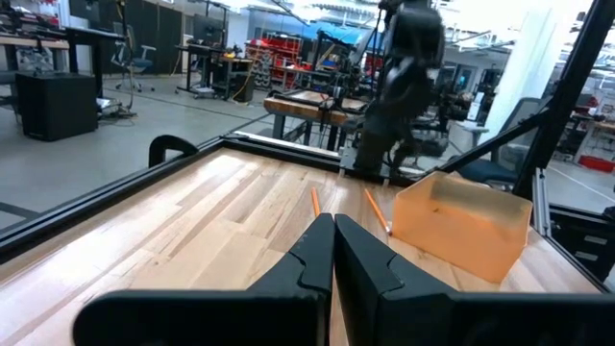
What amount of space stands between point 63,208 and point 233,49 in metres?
4.910

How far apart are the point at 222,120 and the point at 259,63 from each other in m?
1.209

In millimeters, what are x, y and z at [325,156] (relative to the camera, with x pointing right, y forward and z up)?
(41, 830, 53)

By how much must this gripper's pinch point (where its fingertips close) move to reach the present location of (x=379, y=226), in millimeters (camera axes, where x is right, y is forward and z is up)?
(110, 432, -69)

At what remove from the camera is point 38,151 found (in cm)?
247.1

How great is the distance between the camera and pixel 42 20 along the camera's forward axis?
10.255 feet

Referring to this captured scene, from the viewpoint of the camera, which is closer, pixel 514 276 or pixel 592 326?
pixel 592 326

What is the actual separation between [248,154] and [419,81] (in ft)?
1.463

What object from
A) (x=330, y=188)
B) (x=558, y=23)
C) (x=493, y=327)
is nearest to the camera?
(x=493, y=327)

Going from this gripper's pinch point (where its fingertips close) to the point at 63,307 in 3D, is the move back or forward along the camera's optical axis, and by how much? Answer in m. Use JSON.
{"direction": "forward", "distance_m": 0.169}

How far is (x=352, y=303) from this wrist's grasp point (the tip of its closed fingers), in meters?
0.033

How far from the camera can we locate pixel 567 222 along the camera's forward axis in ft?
2.278

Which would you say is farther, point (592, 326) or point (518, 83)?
point (518, 83)

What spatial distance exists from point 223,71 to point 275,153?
4.678m

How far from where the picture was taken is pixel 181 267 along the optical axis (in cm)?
35.5

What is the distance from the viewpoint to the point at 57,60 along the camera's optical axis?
3358 millimetres

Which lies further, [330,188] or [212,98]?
[212,98]

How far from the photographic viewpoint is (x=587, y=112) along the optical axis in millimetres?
4137

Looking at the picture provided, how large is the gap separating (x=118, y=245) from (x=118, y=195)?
0.123m

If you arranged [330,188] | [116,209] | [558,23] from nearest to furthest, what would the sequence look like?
1. [116,209]
2. [330,188]
3. [558,23]

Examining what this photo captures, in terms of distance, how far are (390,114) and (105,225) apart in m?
0.497

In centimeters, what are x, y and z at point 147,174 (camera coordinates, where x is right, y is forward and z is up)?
(-28.3, 54.1, 0.3)

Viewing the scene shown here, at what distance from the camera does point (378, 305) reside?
6.1cm

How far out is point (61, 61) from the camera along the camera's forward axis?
3.394 m

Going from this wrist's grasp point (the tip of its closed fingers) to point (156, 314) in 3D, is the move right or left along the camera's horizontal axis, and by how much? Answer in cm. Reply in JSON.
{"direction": "left", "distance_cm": 2.7}

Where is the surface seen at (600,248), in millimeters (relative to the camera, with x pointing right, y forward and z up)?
(653, 693, -163)

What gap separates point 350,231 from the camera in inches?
3.48
